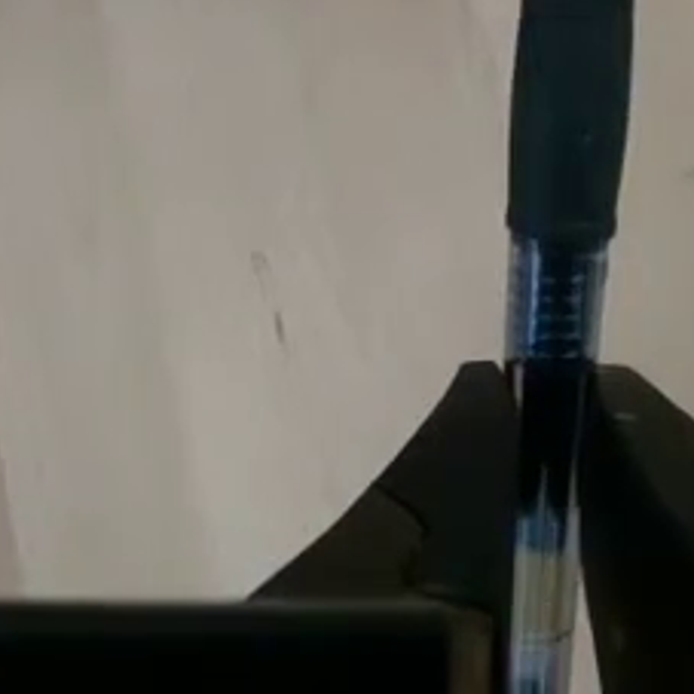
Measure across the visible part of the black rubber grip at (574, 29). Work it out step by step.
Physical size ≈ 1.0 cm
Opposite edges: (521, 26), (630, 34)
Size in the image = √((630 − 521)² + (34 − 26)²) = 109 px
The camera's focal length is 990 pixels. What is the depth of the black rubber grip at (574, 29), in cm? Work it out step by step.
Distance = focal length × physical size ÷ size in the image = 990 × 1.0 ÷ 109 = 9.1 cm
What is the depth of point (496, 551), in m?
0.065
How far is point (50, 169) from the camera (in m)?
0.252
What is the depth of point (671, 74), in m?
0.231
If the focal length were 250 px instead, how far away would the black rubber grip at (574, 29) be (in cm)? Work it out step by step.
Distance = focal length × physical size ÷ size in the image = 250 × 1.0 ÷ 109 = 2.3 cm
